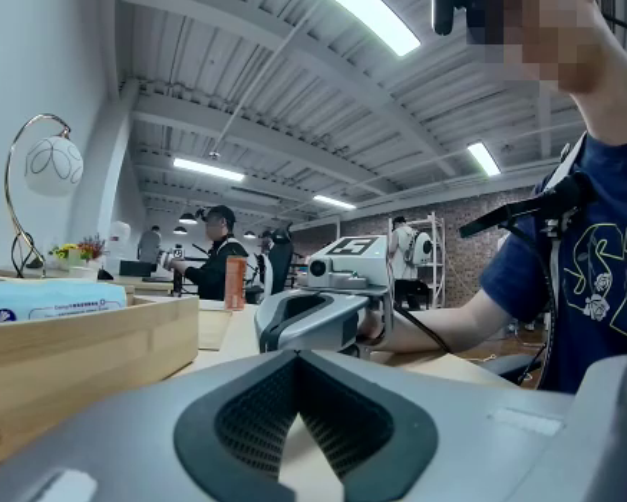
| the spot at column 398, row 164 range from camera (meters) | 3.66 |
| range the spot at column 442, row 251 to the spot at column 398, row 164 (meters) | 1.82 |
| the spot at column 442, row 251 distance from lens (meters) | 3.86 |
